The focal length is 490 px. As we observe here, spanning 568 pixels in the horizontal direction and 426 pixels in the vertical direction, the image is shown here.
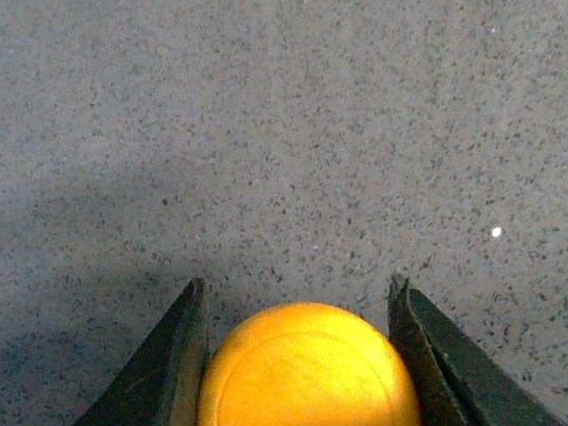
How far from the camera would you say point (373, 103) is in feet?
0.85

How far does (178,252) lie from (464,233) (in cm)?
12.4

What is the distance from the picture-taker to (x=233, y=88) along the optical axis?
0.27m

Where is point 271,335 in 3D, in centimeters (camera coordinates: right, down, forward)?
(-0.2, 2.0, 8.3)

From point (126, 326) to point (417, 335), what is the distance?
0.15 meters

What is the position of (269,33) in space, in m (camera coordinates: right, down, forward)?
(-0.009, -0.109, 0.295)

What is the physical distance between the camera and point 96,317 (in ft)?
0.67

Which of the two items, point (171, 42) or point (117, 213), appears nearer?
point (117, 213)

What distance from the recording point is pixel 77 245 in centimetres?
22.4

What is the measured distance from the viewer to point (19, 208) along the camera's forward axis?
0.780 feet

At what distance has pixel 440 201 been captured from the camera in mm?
223

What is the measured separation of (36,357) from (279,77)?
7.27 inches

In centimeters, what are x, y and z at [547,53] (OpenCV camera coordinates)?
(14.1, -8.6, 26.9)

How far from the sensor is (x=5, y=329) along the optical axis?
20.4 cm

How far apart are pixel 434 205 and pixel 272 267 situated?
0.08 m

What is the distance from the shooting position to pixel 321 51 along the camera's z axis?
284 mm

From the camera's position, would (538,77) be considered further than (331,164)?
Yes

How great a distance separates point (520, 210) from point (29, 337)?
0.707 ft

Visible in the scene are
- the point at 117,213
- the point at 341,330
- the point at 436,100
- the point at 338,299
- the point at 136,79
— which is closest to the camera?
the point at 341,330

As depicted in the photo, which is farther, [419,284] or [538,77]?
[538,77]

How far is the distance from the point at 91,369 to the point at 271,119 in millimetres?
146

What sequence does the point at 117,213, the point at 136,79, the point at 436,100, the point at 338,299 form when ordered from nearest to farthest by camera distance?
the point at 338,299, the point at 117,213, the point at 436,100, the point at 136,79

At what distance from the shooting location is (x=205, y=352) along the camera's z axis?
93 millimetres
